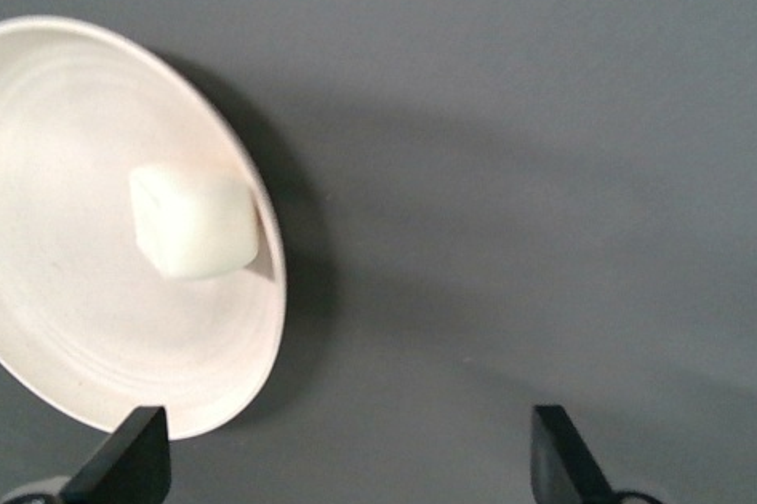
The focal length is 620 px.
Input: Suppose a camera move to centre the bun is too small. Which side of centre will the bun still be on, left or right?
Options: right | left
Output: left
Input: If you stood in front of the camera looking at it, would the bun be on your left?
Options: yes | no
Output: no
